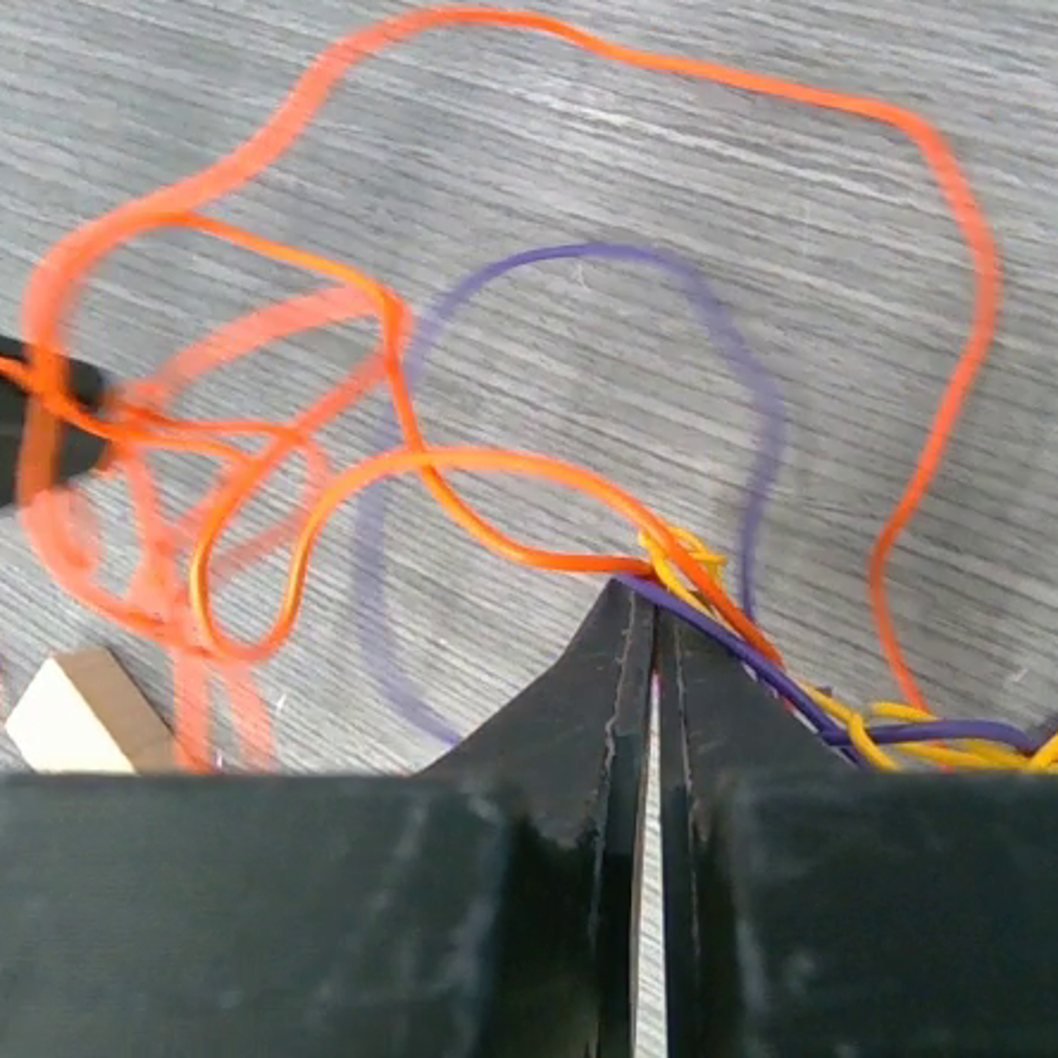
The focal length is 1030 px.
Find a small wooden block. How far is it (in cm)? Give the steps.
Pixel: (84, 725)
Edges: (13, 711), (153, 711)
Apparent size = 153 - 13 = 140 px
Physical size ≈ 3.2 cm
Depth = focal length * physical size / apparent size = 1030 * 3.2 / 140 = 23.5 cm
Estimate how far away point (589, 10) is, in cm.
19.0
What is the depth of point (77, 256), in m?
0.242
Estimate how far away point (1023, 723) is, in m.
0.164
